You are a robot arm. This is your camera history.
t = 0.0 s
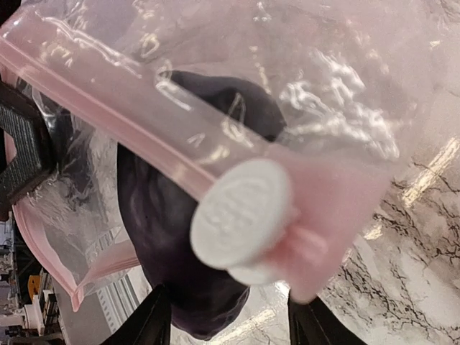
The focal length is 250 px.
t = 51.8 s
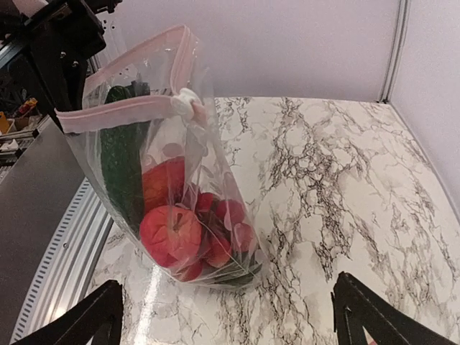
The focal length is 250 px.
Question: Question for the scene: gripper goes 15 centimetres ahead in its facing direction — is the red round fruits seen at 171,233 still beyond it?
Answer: no

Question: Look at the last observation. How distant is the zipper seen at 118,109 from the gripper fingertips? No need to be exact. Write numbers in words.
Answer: eleven centimetres

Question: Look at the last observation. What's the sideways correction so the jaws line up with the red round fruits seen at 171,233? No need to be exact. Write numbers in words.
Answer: left five centimetres

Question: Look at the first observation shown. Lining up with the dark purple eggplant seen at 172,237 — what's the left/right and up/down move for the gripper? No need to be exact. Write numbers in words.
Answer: left two centimetres / up three centimetres

